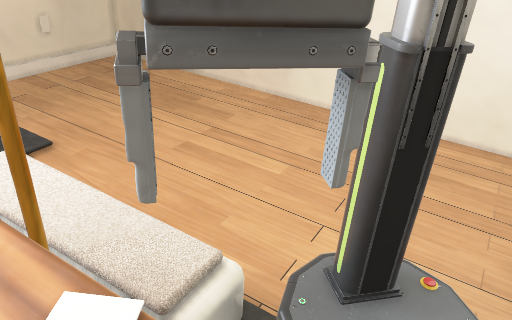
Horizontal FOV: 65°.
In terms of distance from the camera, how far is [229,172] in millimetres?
2119

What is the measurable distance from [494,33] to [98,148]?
2.300 metres

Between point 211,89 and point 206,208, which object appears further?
point 211,89

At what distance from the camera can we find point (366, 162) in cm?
89.5

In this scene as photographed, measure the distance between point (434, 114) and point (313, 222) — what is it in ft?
3.405

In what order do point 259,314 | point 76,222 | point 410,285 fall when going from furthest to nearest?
point 259,314 > point 76,222 > point 410,285

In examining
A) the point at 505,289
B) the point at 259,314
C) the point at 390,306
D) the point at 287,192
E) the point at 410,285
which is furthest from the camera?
the point at 287,192

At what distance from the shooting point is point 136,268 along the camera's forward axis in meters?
1.081

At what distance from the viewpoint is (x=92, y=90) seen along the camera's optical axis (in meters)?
3.042

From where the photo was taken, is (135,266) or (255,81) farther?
(255,81)

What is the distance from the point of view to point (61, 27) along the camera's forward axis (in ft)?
11.164

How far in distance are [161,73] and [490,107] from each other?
2495mm

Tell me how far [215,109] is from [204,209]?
3.879 feet

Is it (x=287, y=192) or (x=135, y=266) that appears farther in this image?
(x=287, y=192)

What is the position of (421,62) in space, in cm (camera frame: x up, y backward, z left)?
(18.3, -76.2, -31.1)

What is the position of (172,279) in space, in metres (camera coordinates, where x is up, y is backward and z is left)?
(-0.311, -1.054, 0.217)

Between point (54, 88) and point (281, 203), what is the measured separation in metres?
2.115

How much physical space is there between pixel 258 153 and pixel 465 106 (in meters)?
1.313

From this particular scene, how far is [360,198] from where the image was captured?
932 millimetres

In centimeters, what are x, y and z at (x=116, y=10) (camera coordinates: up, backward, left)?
(138.3, -375.2, 129.1)

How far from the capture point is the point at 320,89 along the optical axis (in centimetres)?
296.1

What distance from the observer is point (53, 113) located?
2640 millimetres

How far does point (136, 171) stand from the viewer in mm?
229
